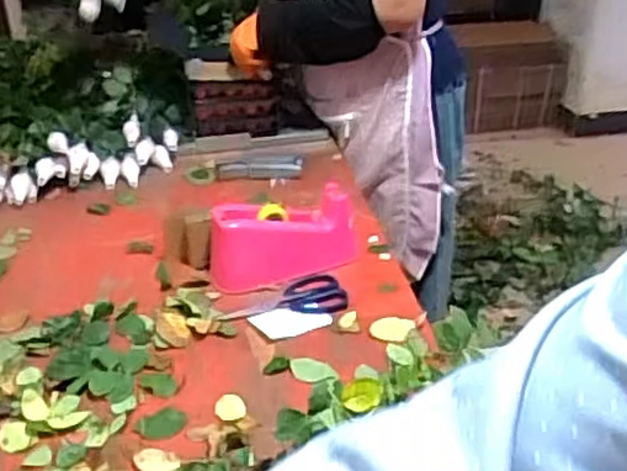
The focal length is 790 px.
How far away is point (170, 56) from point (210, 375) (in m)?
0.878

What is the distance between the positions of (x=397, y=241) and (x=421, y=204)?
9.5 centimetres

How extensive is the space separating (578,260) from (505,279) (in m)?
0.266

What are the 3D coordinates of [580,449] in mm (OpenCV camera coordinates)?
(81, 65, 243)

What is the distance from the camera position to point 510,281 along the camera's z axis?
8.311ft

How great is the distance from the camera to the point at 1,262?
3.762 feet

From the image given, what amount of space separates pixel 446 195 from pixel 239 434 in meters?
0.847

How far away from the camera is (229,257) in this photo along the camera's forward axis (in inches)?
41.67

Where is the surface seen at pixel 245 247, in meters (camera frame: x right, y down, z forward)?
(-0.092, 0.016, 1.063)

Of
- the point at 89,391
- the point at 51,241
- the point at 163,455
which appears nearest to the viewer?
the point at 163,455

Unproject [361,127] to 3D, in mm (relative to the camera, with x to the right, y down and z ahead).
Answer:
(91, -204, 1497)

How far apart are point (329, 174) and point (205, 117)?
270 millimetres

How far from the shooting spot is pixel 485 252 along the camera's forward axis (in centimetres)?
271.1

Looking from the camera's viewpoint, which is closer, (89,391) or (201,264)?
(89,391)

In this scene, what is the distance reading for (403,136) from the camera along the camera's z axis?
1465 millimetres

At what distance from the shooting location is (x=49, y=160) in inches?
52.69

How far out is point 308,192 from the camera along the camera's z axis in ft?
4.431

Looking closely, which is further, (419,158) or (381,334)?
(419,158)

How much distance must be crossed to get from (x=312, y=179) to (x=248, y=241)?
1.227 ft

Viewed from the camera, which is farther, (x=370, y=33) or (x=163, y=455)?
(x=370, y=33)

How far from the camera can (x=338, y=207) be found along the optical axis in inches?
44.06

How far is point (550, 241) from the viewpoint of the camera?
2.752 meters

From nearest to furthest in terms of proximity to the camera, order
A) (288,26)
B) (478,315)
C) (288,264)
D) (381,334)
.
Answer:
(381,334), (288,264), (288,26), (478,315)
